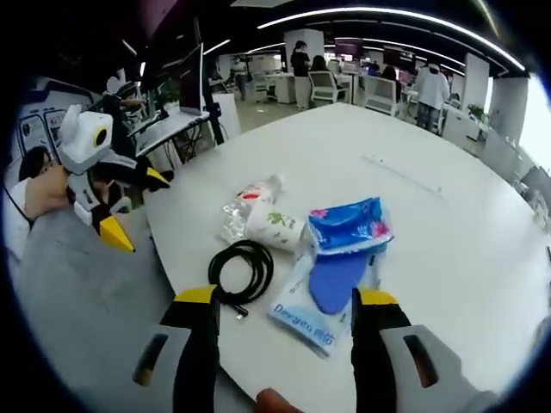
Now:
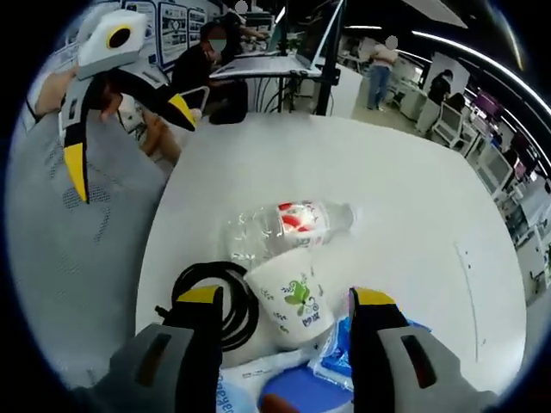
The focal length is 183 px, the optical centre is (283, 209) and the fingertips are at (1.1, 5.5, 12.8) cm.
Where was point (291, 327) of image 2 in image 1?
[286, 235]
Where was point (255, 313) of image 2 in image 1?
[268, 258]
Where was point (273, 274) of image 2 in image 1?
[256, 219]
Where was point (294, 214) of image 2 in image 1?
[248, 192]
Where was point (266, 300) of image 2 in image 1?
[263, 233]
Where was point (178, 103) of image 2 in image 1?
[153, 173]
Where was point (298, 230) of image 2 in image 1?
[254, 197]
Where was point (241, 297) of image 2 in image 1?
[255, 258]
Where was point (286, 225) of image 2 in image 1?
[247, 199]
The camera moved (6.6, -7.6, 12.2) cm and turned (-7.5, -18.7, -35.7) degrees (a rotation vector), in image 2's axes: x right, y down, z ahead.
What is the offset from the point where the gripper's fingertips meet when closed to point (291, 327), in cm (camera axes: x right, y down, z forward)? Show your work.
In image 1: (286, 235)
Lens distortion: too large to triangulate
Estimated depth ~ 13.7 cm
Right of the camera ~ 0.7 cm
Down from the camera ~ 10.4 cm
Offset = (right, down, depth) - fingertips = (0.7, 10.4, 13.7) - (1.1, 5.5, 12.8) = (-0.4, 4.9, 0.9) cm
Between the fingers? no
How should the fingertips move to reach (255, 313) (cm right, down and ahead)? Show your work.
In image 1: (268, 258)
Lens distortion: too large to triangulate
Estimated depth ~ 17.4 cm
Right of the camera ~ -3.0 cm
Down from the camera ~ 11.3 cm
Offset = (right, down, depth) - fingertips = (-3.0, 11.3, 17.4) - (1.1, 5.5, 12.8) = (-4.1, 5.8, 4.6) cm
Between the fingers? no
